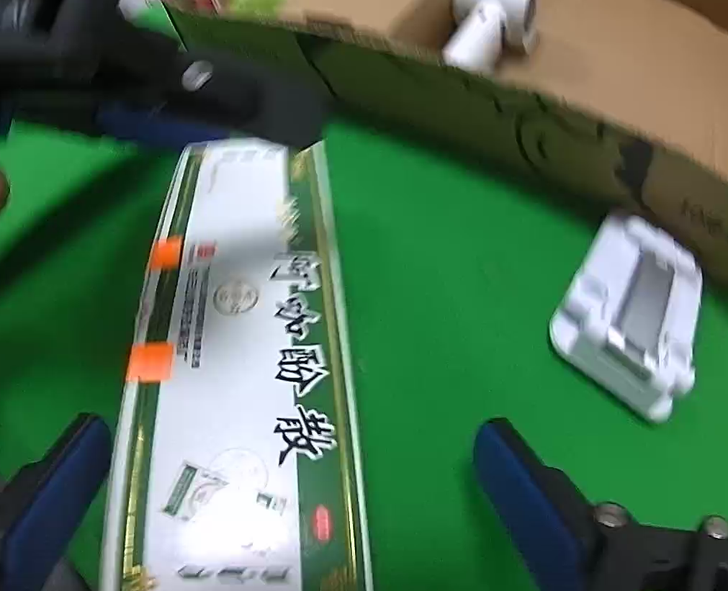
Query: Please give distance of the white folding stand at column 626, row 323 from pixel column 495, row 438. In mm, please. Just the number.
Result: 79
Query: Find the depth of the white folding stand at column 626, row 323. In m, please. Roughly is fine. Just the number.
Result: 0.15
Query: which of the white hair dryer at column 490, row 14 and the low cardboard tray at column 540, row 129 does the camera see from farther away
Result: white hair dryer
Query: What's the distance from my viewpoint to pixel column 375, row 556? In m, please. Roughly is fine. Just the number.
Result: 0.12
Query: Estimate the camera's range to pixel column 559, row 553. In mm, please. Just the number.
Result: 73
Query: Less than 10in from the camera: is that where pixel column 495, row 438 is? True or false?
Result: True.
